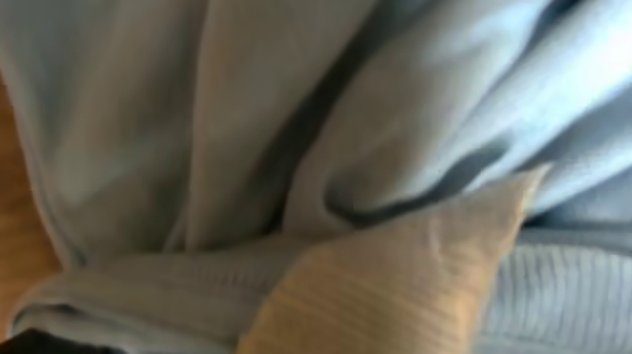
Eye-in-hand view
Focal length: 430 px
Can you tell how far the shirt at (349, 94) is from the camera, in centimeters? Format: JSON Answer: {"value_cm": 7.1}
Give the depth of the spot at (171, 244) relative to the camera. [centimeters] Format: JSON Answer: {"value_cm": 8.5}
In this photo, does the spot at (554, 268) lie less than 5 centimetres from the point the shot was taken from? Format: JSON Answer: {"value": false}
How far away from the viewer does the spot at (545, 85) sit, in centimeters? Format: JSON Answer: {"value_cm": 6.6}
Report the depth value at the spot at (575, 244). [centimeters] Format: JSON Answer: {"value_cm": 7.2}
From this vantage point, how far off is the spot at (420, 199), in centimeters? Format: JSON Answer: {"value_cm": 7.3}
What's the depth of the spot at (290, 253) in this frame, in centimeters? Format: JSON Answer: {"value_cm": 7.3}
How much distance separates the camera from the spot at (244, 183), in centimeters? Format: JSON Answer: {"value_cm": 7.7}
